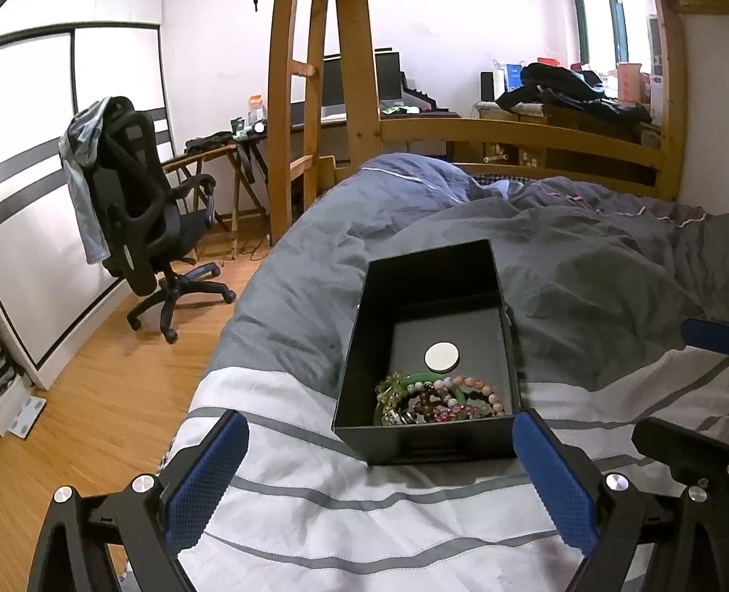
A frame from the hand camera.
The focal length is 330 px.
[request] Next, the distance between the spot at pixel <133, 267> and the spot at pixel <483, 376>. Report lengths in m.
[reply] 1.41 m
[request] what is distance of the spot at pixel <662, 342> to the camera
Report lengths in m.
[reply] 0.24 m
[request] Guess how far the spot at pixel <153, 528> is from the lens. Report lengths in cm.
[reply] 5 cm
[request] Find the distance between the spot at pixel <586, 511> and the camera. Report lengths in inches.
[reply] 2 in
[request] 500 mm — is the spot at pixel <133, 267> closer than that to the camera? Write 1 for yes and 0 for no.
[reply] 0
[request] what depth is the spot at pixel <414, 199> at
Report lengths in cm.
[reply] 58 cm
